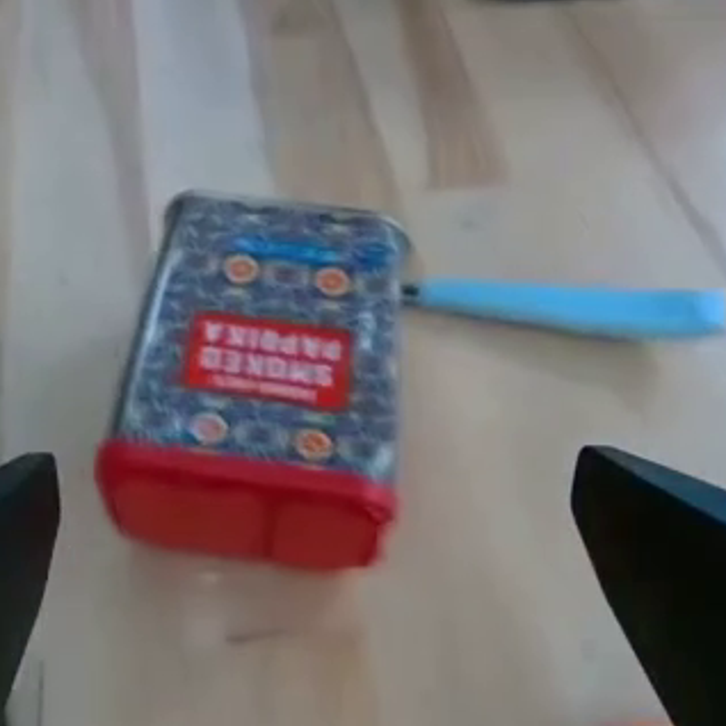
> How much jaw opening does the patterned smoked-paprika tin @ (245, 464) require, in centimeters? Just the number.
6.0
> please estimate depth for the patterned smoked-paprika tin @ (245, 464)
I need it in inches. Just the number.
6.1
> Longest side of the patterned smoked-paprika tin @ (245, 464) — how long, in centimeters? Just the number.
8.9
